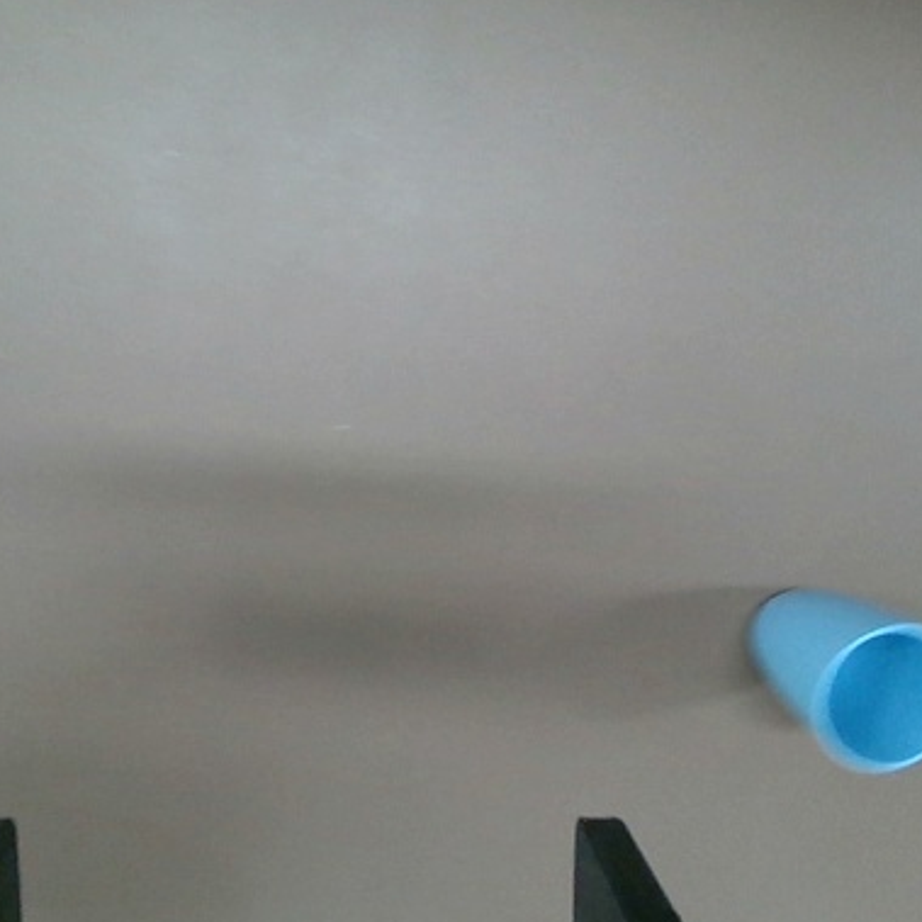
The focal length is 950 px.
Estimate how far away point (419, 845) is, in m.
0.602
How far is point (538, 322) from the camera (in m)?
0.538
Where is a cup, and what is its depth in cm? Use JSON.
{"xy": [876, 679], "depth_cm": 53.9}
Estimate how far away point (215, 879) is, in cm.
60.0
